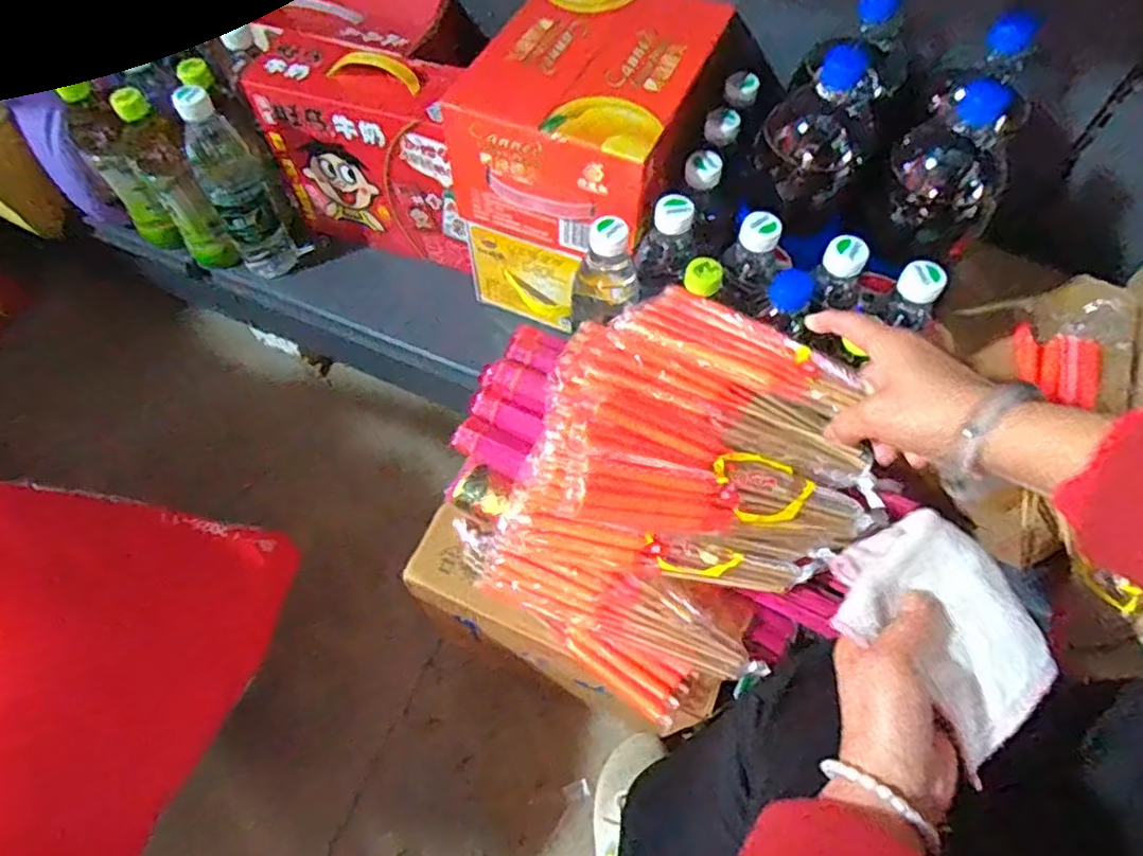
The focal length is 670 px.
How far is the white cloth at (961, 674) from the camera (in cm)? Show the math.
Edges: (855, 542), (1020, 729)
Actual span ≈ 14.8 cm
Span in pixels = √((1020 − 855)² + (729 − 542)²) = 249 px
Depth = focal length × actual span / span in pixels = 670 × 14.8 / 249 = 39.8 cm
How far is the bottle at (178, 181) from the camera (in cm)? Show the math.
Edges: (125, 87), (215, 269)
Actual span ≈ 23.8 cm
Span in pixels = √((215 − 125)² + (269 − 87)²) = 203 px
Depth = focal length × actual span / span in pixels = 670 × 23.8 / 203 = 78.6 cm
